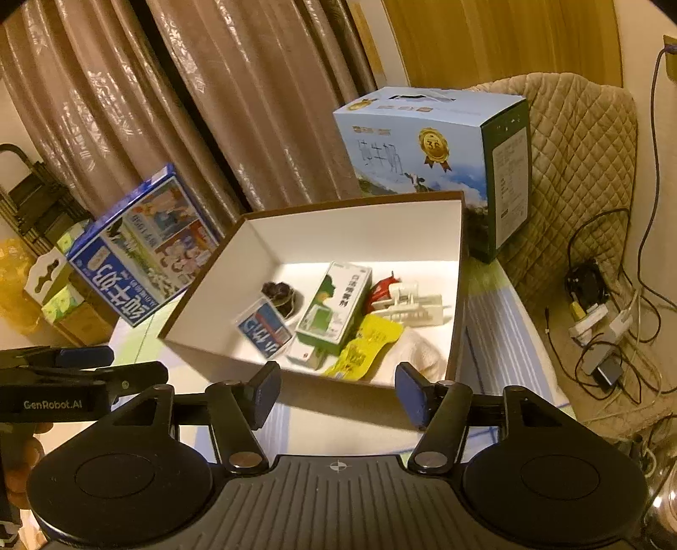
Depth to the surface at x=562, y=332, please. about 59.6 centimetres
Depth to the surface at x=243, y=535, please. about 3.7 centimetres
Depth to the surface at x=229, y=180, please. about 149.2 centimetres
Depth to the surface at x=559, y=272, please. about 61.5 centimetres
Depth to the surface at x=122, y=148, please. about 128.1 centimetres
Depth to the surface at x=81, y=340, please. about 111.6 centimetres
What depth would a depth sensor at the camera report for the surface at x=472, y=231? about 38.8 centimetres
